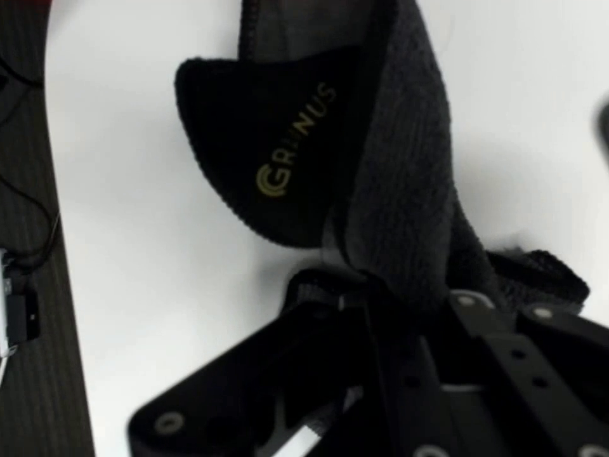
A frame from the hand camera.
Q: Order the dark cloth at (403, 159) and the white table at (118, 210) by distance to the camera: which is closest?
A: the dark cloth
